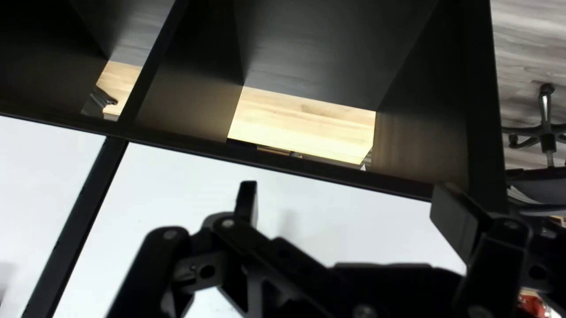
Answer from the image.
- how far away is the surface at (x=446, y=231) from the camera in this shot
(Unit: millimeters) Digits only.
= 146
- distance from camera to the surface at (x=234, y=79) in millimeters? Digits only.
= 716
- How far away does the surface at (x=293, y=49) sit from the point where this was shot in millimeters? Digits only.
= 672
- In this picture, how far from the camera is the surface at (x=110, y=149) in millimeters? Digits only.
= 316
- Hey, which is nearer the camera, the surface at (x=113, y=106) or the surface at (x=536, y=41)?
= surface at (x=113, y=106)
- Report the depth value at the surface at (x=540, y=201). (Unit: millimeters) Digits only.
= 1721
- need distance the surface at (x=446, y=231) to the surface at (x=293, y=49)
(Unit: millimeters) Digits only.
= 590
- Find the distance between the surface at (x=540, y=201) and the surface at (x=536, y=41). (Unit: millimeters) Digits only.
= 826
